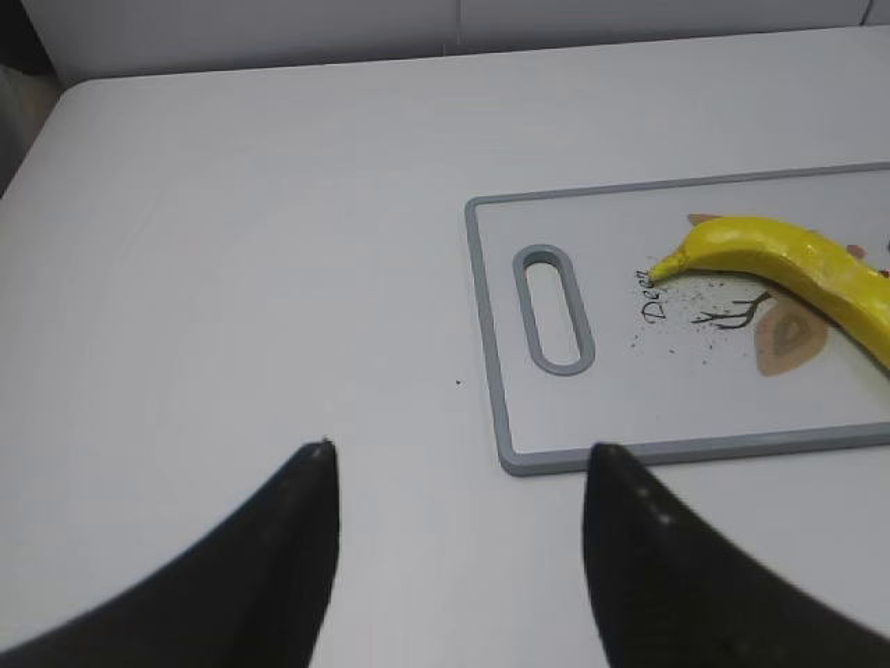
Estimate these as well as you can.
1. how far left-right is the banana located at <785, 258> relative to the hand
Use millimeters. Leave out the unit. Use signs: + is right.
+205
2. Estimate how much forward motion is left before the fingertips draw even with the banana located at <785, 258>. Use millimeters. Leave out the unit.
313
